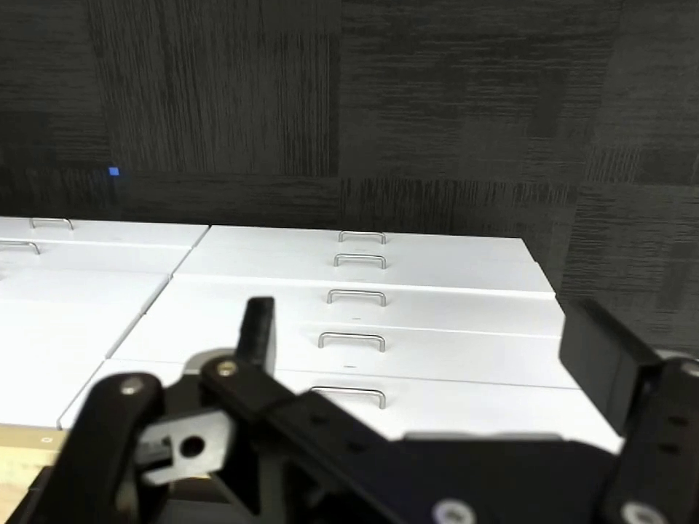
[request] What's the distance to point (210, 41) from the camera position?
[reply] 127.5 centimetres
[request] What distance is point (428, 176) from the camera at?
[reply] 139.9 centimetres
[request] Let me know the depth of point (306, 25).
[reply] 124.8 centimetres
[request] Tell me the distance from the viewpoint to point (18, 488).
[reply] 70.7 centimetres
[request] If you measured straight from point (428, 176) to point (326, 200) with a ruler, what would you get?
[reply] 27.5 centimetres
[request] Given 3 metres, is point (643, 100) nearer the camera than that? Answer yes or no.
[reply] yes
